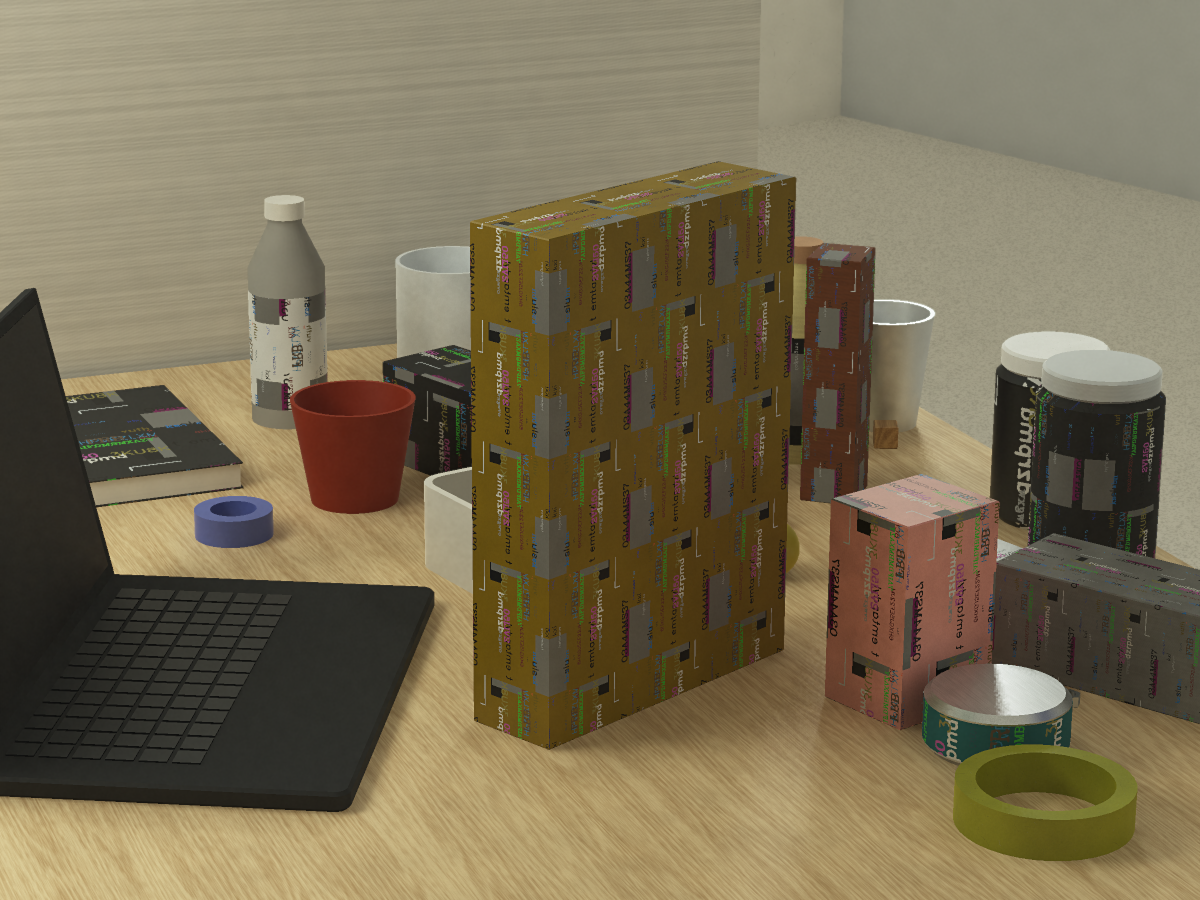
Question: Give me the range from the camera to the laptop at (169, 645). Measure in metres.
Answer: 1.84 meters.

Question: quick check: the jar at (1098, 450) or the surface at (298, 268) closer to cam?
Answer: The jar at (1098, 450).

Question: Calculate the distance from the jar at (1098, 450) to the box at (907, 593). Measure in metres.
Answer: 0.26 meters.

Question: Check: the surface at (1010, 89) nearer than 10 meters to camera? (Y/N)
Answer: Y.

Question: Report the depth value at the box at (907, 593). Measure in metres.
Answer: 1.73 meters.

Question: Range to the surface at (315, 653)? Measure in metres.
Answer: 1.83 meters.

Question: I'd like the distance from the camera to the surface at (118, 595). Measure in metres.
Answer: 1.92 meters.

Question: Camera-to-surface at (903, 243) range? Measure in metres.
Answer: 5.56 meters.

